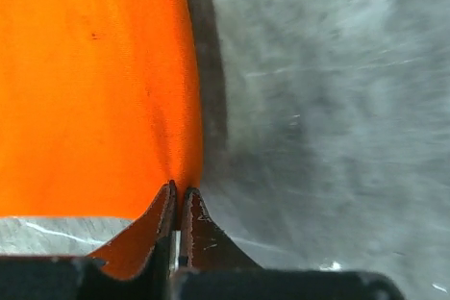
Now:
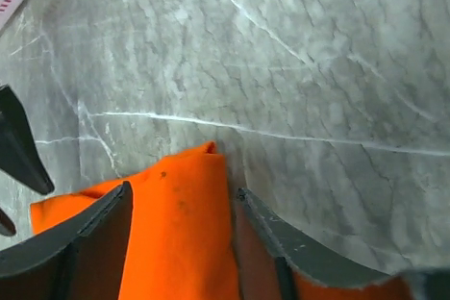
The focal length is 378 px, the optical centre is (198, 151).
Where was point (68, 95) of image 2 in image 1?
out of view
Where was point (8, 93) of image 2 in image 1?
out of view
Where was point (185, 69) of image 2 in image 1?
out of view
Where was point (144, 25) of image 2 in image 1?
out of view
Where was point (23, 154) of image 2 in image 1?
out of view
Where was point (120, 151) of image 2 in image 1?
out of view
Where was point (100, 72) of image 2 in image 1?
out of view
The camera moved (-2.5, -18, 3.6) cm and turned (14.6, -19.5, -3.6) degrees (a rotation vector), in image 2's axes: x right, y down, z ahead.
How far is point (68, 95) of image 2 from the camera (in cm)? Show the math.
Same point in image 1: out of view, so can't triangulate
Depth ≈ 35.2 cm
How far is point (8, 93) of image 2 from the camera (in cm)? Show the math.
Same point in image 1: out of view, so can't triangulate
Depth ≈ 26.7 cm
